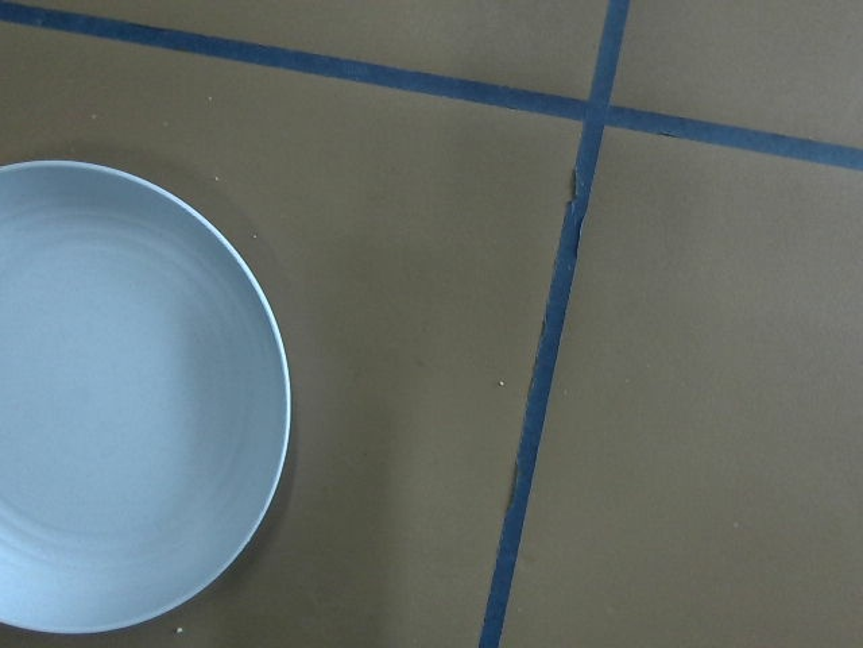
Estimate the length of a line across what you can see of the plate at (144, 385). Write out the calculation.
Real span ≈ 21.5 cm
Edges: (144, 181), (144, 618)
Span in the image = 618 - 181 = 437 px
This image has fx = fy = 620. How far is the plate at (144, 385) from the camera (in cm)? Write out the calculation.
Distance from the camera = focal length * real span / span in the image = 620 * 21.5 / 437 = 30.5 cm
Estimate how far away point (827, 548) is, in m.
0.314
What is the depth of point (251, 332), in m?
0.312
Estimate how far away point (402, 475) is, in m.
0.322
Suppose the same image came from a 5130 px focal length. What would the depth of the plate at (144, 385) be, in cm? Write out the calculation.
Distance from the camera = focal length * real span / span in the image = 5130 * 21.5 / 437 = 252.4 cm
